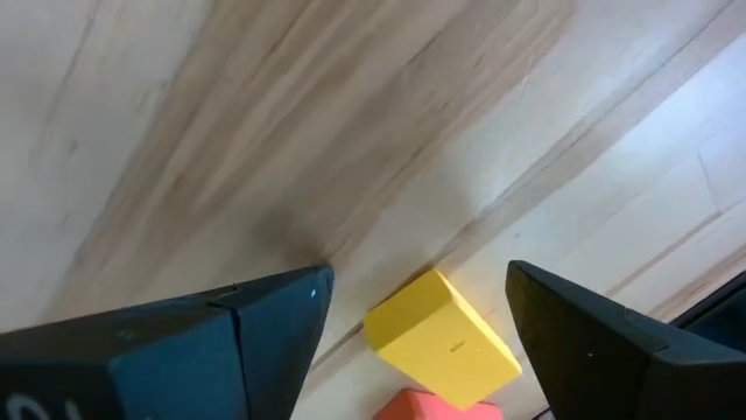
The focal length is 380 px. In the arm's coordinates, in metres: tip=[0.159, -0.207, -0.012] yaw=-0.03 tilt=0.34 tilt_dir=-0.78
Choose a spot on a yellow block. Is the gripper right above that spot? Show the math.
Yellow block: at (444, 342)
Where the gripper would land: (408, 274)
Error right in the picture ≈ 0.008 m
Error up in the picture ≈ -0.017 m
Picture right, in the arm's axes = (cos(yaw), sin(yaw)) = (cos(-0.03), sin(-0.03)) = (1.000, -0.030)
Picture up, in the arm's axes = (-sin(yaw), cos(yaw)) = (0.030, 1.000)
Move = error right × picture right + error up × picture up = 0.008 × (1.000, -0.030) + (-0.017) × (0.030, 1.000) = (0.007, -0.017) m
New position = tip + move = (0.159, -0.207) + (0.007, -0.017) = (0.166, -0.224) m
Length of the move = √(0.007² + (-0.017)²) = 0.018 m
Lined up (within 0.02 m)? 0.018 < 0.02, so yes
